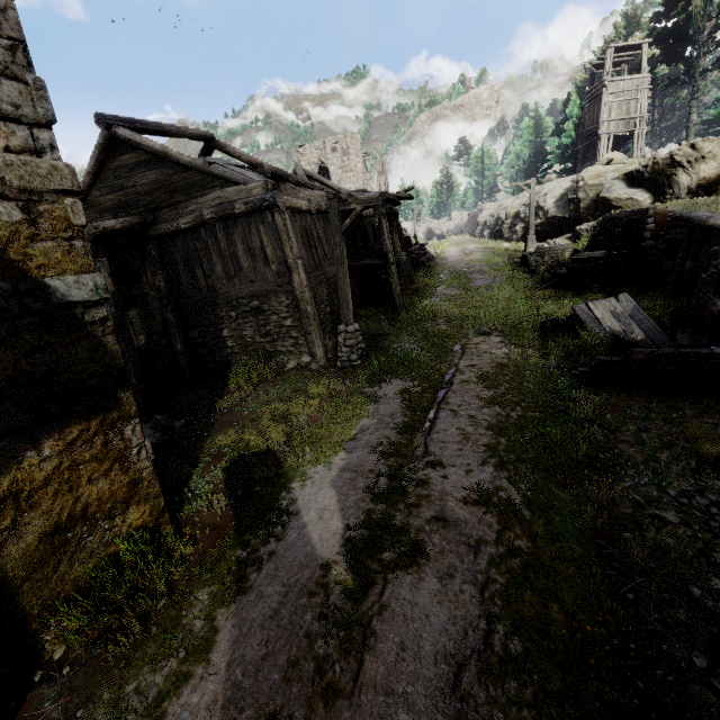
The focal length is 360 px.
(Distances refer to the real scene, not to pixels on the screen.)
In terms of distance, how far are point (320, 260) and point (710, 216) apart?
464 inches

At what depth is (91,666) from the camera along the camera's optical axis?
13.9 feet

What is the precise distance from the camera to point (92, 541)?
4.81 meters

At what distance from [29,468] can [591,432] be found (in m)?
8.50

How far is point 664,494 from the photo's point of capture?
530cm

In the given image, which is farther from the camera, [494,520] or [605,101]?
[605,101]

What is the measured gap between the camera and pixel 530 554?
15.1 feet

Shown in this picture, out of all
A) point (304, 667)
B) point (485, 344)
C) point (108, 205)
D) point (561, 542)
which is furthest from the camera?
point (108, 205)

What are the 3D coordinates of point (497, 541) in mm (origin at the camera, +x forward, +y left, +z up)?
(4781, -1830, -2413)

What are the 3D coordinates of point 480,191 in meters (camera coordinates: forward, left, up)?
(59.78, -20.08, 27.93)

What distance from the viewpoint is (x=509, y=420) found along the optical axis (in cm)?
716

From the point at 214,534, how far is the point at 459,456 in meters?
4.34

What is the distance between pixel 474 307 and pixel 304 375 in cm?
786

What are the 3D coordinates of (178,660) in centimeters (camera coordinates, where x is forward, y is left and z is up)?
(401, 202, -335)

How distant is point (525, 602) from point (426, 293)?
1475 cm

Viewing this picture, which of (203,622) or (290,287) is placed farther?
(290,287)

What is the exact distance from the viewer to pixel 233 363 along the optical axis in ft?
41.3

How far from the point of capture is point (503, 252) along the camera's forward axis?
2738 cm

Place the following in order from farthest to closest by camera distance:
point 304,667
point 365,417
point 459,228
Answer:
point 459,228
point 365,417
point 304,667

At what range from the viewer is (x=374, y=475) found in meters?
6.34

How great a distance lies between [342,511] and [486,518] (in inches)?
84.7

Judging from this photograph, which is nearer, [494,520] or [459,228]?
[494,520]

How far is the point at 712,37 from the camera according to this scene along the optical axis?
28062mm
